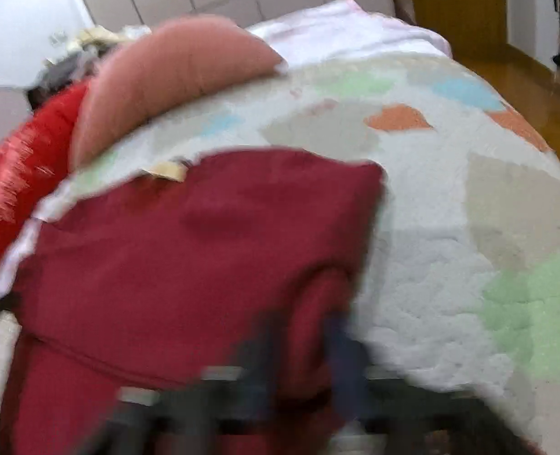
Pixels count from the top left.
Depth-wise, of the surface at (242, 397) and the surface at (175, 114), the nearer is the surface at (242, 397).
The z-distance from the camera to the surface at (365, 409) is 0.058 m.
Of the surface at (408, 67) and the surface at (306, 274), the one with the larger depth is the surface at (408, 67).
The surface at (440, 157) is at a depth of 0.185 m.
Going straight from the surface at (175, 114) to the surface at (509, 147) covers 0.455 m.
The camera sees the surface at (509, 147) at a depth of 0.174 m.
